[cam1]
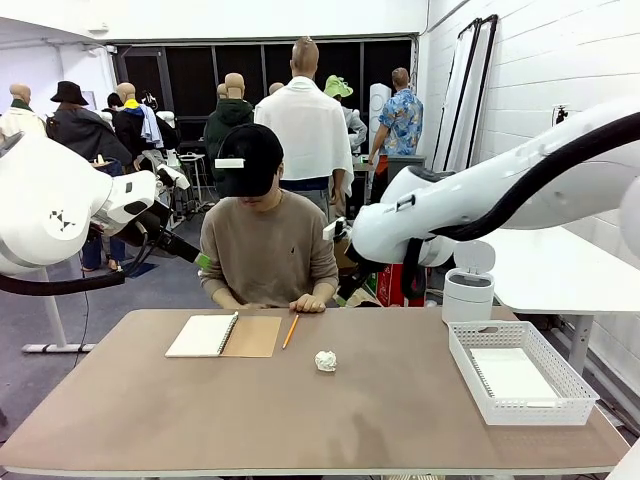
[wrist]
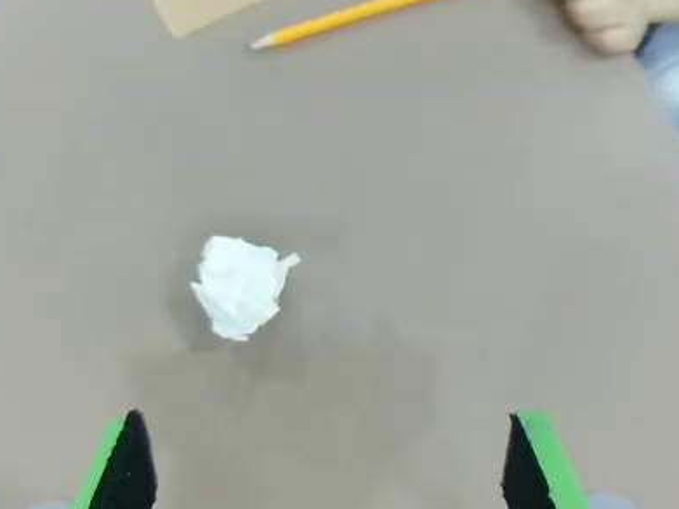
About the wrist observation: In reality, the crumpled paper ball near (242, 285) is 43 millimeters wide.
